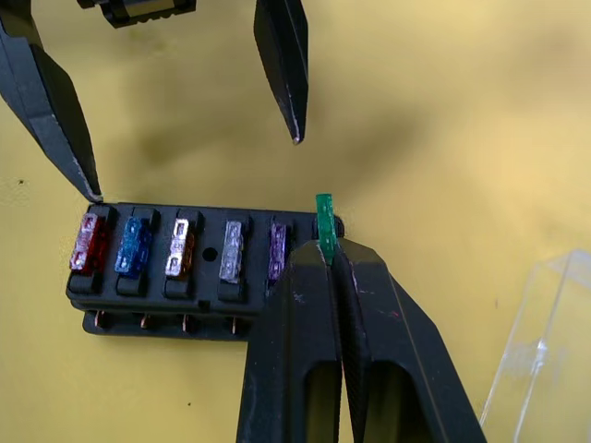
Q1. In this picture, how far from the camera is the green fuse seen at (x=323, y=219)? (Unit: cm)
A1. 10.1 cm

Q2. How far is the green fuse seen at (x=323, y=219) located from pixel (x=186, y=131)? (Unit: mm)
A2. 102 mm

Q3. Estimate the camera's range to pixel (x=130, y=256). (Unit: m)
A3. 0.121 m

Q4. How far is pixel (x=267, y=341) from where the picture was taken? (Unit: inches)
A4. 2.4 in

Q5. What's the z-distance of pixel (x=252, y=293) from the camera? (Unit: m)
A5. 0.124 m

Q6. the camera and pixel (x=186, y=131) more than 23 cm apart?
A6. no

